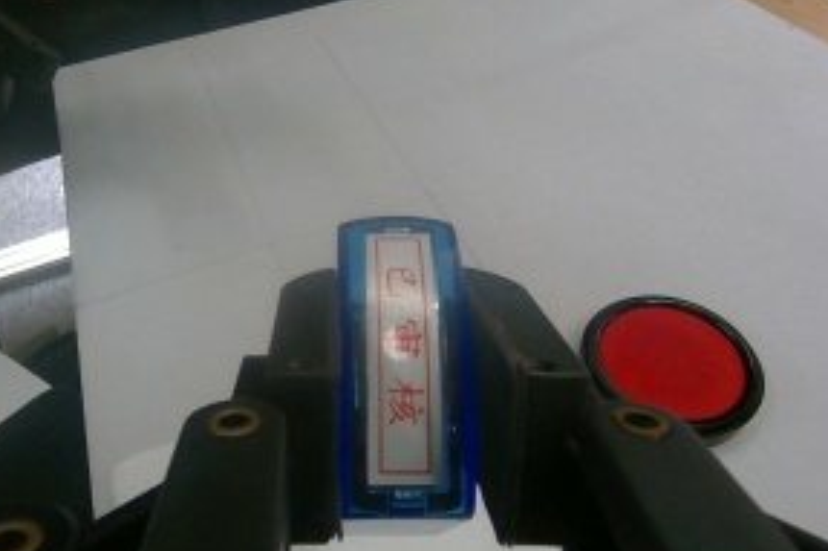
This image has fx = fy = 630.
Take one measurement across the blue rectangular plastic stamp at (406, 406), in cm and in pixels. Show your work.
Actual size ≈ 5.0 cm
Edges: (404, 217), (408, 514)
Size in pixels = √((408 − 404)² + (514 − 217)²) = 297 px
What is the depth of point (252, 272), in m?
0.326
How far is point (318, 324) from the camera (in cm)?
9.0
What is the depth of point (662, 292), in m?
0.293
